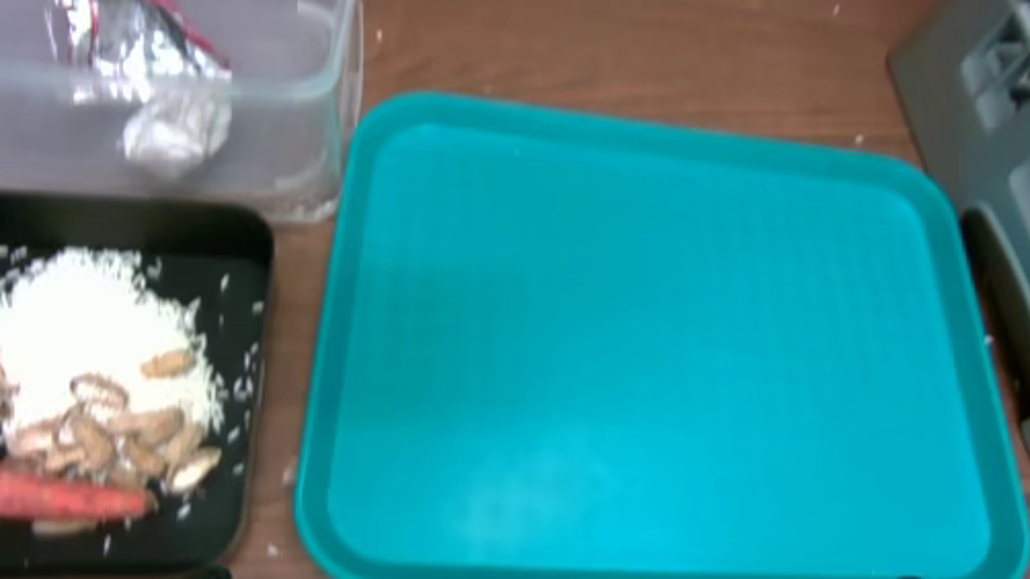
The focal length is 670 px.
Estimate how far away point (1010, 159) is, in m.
0.43
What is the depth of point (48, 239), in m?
0.35
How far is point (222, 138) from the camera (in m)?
0.32
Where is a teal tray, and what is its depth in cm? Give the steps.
Position in the image: (657, 409)
Opposite edges: (320, 339), (990, 370)
Span in the image = sqrt((990 - 320)^2 + (370 - 339)^2) = 671 px
Actual span ≈ 41.1 cm
Distance from the camera = focal length * actual span / span in the image = 670 * 41.1 / 671 = 41.0 cm
